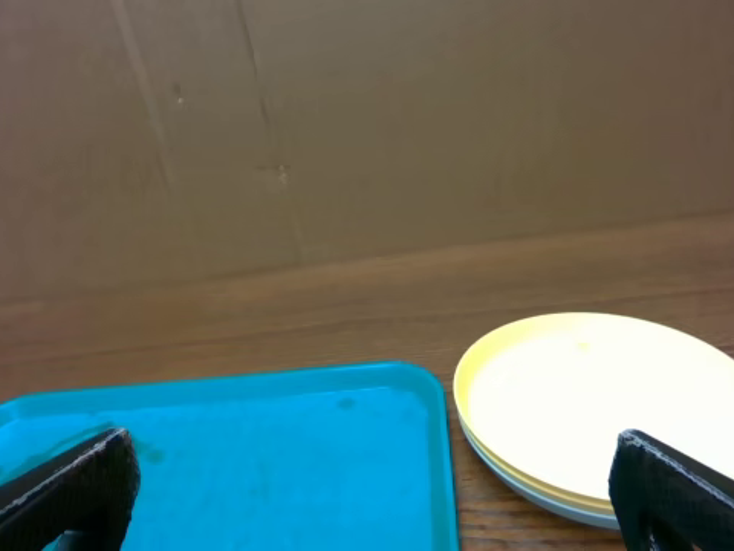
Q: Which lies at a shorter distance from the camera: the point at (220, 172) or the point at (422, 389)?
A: The point at (422, 389).
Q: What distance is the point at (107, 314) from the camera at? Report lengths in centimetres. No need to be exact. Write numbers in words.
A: Sixty-two centimetres.
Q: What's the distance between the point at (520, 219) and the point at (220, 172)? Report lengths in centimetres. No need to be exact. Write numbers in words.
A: Thirty-seven centimetres.
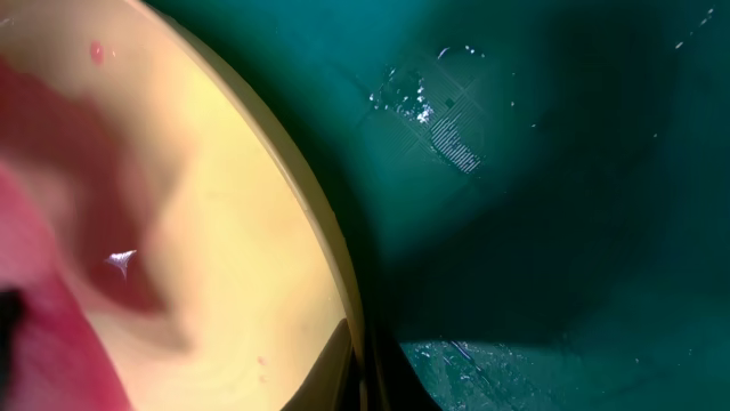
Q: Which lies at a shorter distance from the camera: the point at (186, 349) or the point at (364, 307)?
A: The point at (364, 307).
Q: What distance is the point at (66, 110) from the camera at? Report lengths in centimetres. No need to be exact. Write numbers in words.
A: Eleven centimetres.
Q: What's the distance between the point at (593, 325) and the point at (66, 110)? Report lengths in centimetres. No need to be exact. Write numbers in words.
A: Sixteen centimetres.
